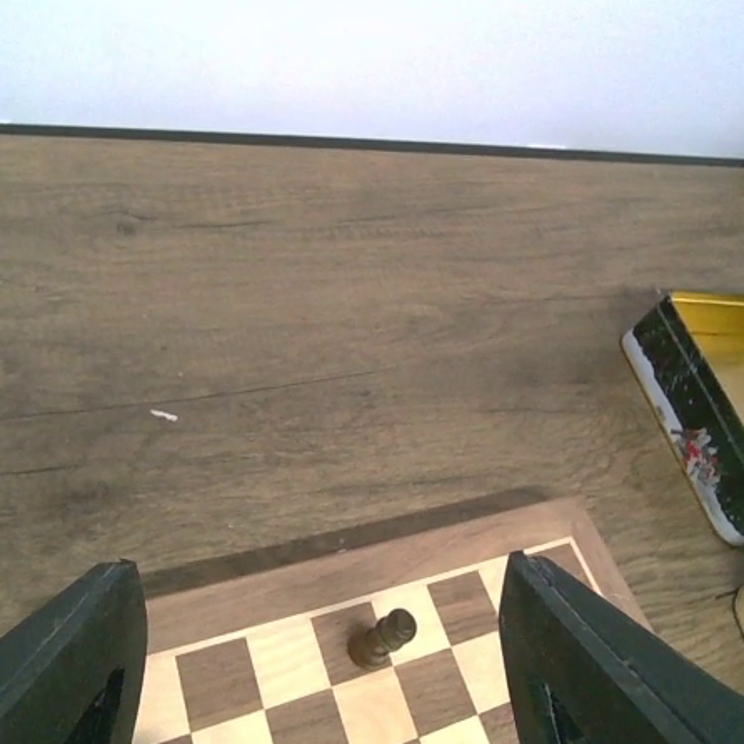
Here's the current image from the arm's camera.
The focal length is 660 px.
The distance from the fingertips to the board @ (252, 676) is 8.1 inches.
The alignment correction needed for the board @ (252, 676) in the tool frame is 1.2 inches left and 6.5 inches down.
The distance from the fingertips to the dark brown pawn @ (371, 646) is 7.9 inches.
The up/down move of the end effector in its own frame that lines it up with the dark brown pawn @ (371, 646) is 6.0 inches down.
